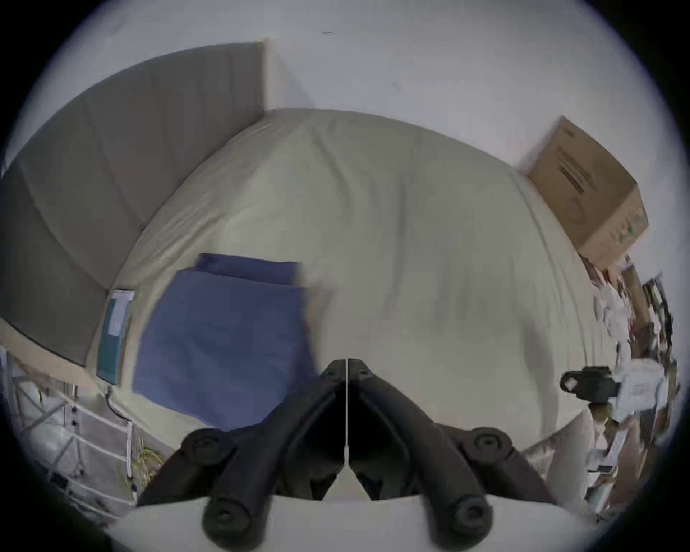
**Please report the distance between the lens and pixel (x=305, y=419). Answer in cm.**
6.1 centimetres

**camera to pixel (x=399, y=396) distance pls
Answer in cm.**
7.1 centimetres

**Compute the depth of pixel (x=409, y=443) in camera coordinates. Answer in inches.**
1.8 inches

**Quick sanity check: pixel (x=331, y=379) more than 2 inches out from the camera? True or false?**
true

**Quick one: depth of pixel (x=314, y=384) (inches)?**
3.3 inches

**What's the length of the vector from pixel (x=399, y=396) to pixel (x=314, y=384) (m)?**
0.038 metres

